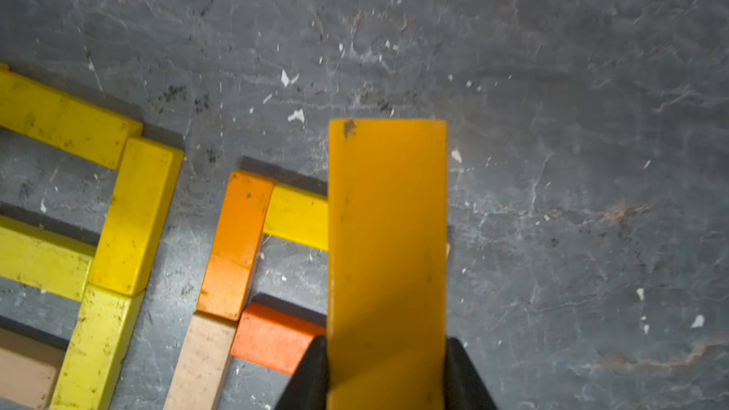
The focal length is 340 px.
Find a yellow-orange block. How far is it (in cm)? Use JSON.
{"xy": [152, 161], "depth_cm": 21.3}
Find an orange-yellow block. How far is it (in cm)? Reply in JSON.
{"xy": [236, 245], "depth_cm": 21.7}
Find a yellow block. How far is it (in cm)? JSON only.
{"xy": [388, 157], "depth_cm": 7.6}
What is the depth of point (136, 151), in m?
0.212
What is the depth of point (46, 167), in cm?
22.4
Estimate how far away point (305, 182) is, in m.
0.231
